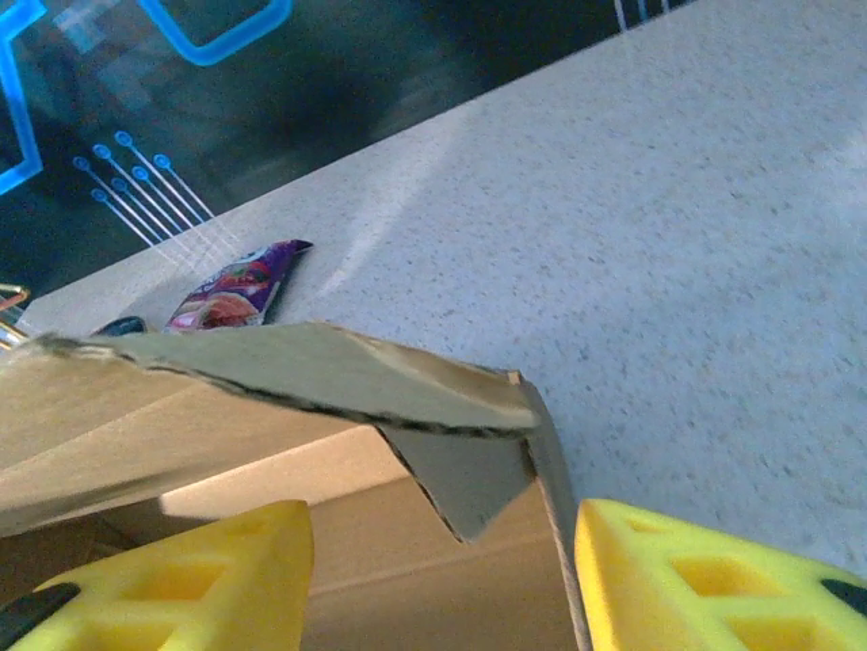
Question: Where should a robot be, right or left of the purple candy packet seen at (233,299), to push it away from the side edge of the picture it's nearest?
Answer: left

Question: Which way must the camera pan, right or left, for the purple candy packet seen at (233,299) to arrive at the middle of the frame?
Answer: left

